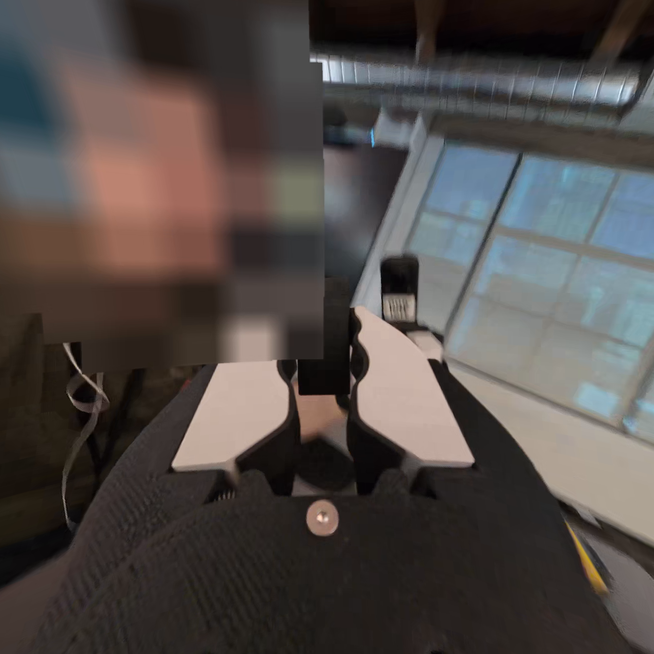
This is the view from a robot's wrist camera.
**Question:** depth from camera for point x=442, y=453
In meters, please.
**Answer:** Maybe 0.065m.

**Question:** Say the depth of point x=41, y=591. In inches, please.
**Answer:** Close to 9.1in.

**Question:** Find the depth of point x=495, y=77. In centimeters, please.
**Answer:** Around 194.5cm.

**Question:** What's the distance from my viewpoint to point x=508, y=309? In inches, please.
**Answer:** Approximately 103.2in.

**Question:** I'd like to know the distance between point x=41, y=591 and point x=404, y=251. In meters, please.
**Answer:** It comes to 3.133m.

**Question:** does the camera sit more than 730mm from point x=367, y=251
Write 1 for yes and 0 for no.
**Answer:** 1

